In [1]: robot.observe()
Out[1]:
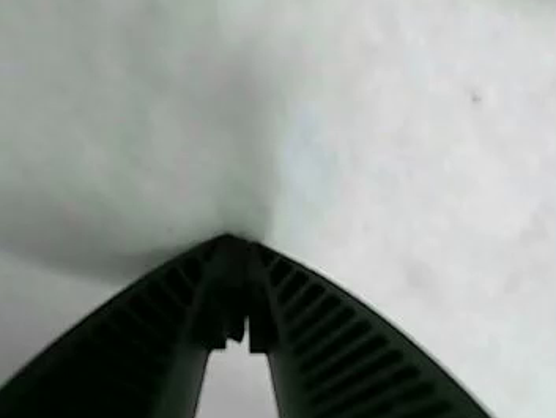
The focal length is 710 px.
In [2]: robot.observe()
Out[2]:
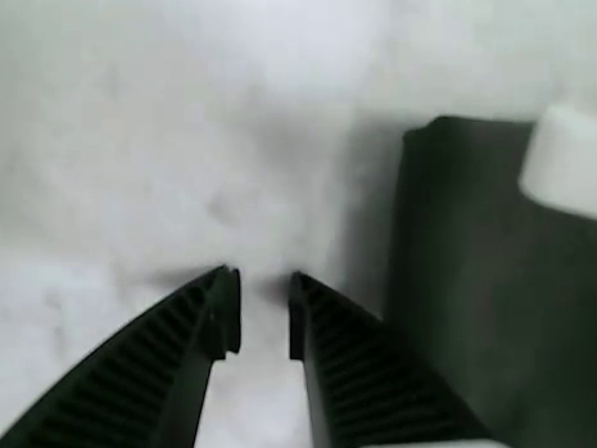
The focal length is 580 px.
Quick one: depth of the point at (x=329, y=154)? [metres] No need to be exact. 0.11 meters.
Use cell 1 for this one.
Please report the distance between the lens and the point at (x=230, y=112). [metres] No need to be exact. 0.10 meters.
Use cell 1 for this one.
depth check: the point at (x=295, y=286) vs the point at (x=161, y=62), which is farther The point at (x=295, y=286).
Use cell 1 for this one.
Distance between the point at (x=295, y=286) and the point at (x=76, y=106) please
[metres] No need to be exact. 0.04 meters.
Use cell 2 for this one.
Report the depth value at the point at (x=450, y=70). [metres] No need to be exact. 0.10 meters.
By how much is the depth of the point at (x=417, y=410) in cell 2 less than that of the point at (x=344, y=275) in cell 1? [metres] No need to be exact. 0.03 meters.
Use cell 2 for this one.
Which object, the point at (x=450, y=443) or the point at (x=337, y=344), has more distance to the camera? The point at (x=337, y=344).
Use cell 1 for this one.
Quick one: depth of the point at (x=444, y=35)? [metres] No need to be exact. 0.09 meters.
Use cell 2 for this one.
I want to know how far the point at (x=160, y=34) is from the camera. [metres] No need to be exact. 0.10 meters.
